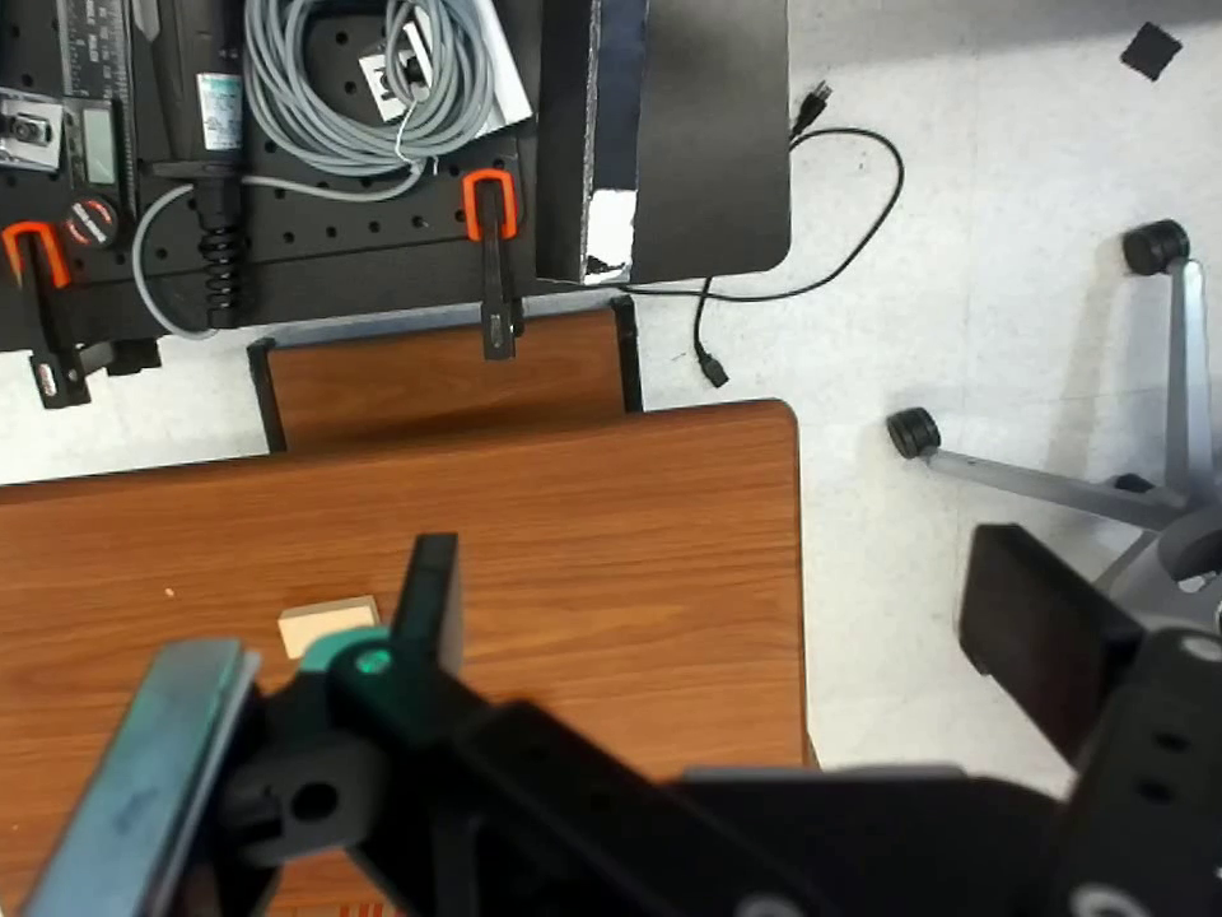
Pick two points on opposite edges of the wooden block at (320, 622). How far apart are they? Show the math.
Actual size ≈ 6.5 cm
Endpoints: (282, 639), (373, 599)
Apparent size = sqrt((373 - 282)^2 + (639 - 599)^2) = 99 px
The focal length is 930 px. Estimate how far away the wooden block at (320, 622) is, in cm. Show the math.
Depth = focal length * actual size / apparent size = 930 * 6.5 / 99 = 61.1 cm
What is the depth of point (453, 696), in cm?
10.4
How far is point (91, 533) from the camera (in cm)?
59.3
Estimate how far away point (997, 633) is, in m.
0.150
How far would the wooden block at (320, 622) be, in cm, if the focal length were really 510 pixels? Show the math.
Depth = focal length * actual size / apparent size = 510 * 6.5 / 99 = 33.5 cm
